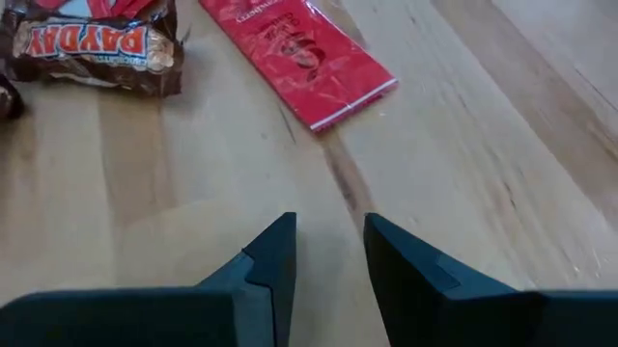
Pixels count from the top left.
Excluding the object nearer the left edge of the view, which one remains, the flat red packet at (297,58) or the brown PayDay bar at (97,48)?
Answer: the flat red packet
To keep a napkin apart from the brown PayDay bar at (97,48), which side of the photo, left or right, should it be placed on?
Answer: right
